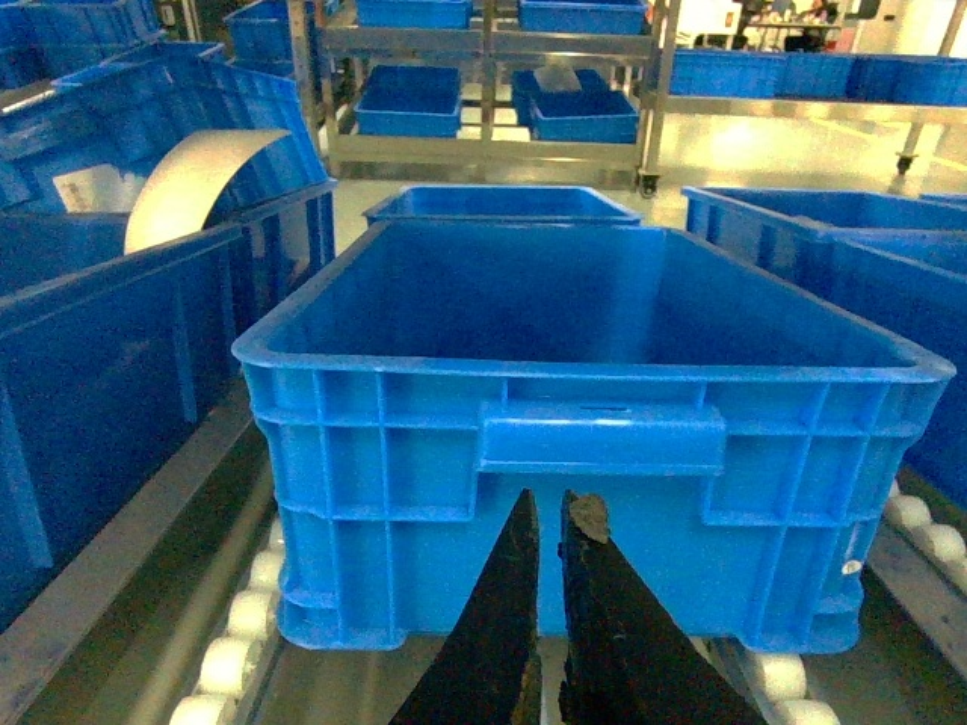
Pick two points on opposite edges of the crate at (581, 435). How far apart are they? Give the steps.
Physical size ≈ 29.2 cm
Edges: (264, 434), (915, 438)
Size in pixels = √((915 − 264)² + (438 − 434)²) = 651 px
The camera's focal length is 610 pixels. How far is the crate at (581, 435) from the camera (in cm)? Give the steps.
Distance from the camera = focal length × physical size ÷ size in pixels = 610 × 29.2 ÷ 651 = 27.4 cm
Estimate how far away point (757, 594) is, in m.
0.307
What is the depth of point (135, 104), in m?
0.610
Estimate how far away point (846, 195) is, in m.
1.064
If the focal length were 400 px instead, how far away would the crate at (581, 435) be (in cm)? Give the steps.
Distance from the camera = focal length × physical size ÷ size in pixels = 400 × 29.2 ÷ 651 = 17.9 cm
